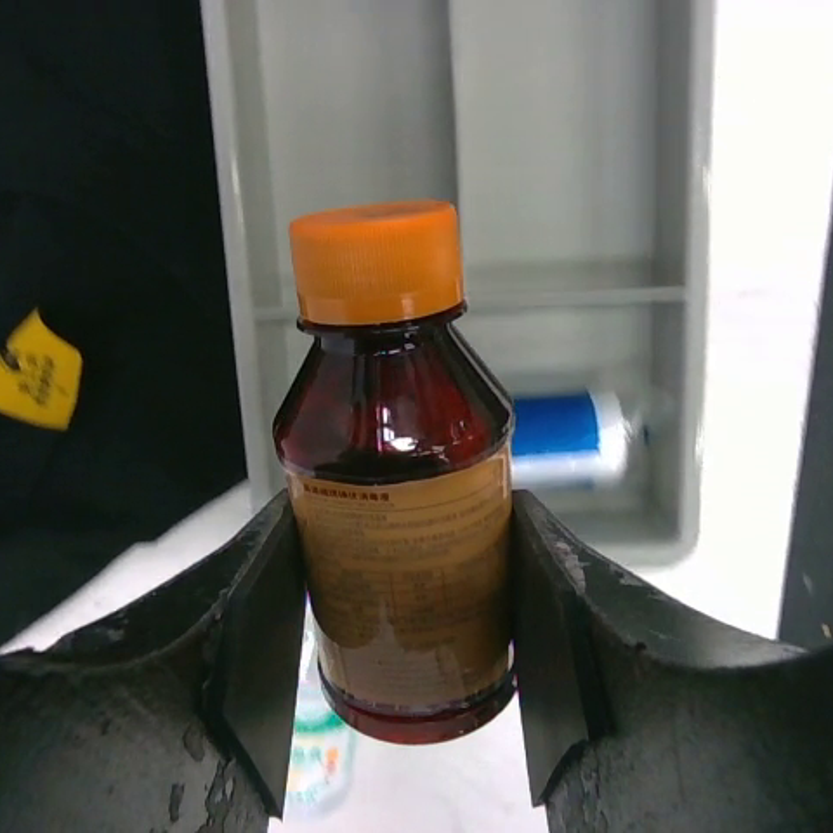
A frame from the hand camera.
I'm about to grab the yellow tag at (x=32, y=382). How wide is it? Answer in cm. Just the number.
3.1
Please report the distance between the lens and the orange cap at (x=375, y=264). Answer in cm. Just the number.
10.3
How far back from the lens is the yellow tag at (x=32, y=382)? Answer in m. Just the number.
0.236
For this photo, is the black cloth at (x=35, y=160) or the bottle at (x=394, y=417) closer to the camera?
bottle
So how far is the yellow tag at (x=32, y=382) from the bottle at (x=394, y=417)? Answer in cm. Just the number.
18.4
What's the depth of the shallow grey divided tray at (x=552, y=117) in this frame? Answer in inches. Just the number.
8.8
